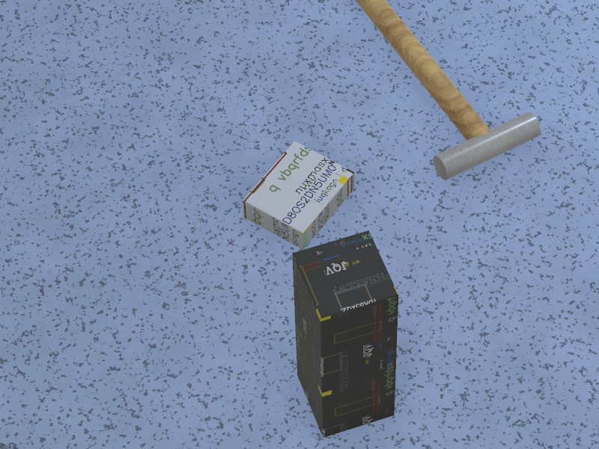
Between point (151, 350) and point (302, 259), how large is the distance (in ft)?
0.816

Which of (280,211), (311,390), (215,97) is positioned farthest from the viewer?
(215,97)

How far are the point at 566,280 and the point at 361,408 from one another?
25.7 centimetres

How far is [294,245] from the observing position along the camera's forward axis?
1903 millimetres

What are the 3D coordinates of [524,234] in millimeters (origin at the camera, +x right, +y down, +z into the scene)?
(219, 10, 1905)

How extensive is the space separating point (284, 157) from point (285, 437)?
302 mm

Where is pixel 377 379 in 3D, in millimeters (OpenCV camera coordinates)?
(69, 136, 1725)

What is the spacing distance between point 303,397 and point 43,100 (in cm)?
44.9

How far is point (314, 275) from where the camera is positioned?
164.1 cm

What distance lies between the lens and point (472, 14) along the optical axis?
207.6 cm

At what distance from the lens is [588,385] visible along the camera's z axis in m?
1.803

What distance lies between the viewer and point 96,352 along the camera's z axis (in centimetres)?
183.5

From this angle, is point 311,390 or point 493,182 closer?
point 311,390

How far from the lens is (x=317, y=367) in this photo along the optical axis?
169.4 centimetres

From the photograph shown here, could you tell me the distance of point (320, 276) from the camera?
1.640m

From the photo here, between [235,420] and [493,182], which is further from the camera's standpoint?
[493,182]

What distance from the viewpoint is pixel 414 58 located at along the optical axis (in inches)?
79.14
